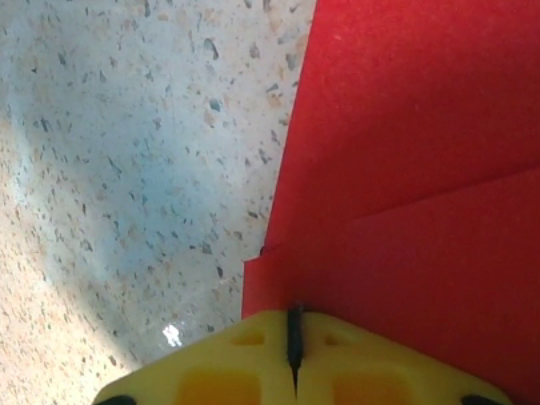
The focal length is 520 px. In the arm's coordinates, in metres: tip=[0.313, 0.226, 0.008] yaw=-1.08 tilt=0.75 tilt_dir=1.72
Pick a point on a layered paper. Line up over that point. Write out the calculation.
Layered paper: pixel (502, 128)
Where the gripper would land: (301, 337)
Offset right in the image ≈ 0.033 m
Offset up in the image ≈ 0.043 m
Image right, in the arm's axes = (cos(yaw), sin(yaw)) = (cos(-1.08), sin(-1.08)) = (0.471, -0.882)
Image up, in the arm's axes = (-sin(yaw), cos(yaw)) = (0.882, 0.471)
Move = offset right × image right + offset up × image up = 0.033 × (0.471, -0.882) + 0.043 × (0.882, 0.471) = (0.053, -0.009) m
New position = tip + move = (0.313, 0.226) + (0.053, -0.009) = (0.366, 0.217) m
Distance to move = √(0.053² + (-0.009)²) = 0.054 m
Lined up before moving (within 0.02 m)? 0.054 ≥ 0.02, so no
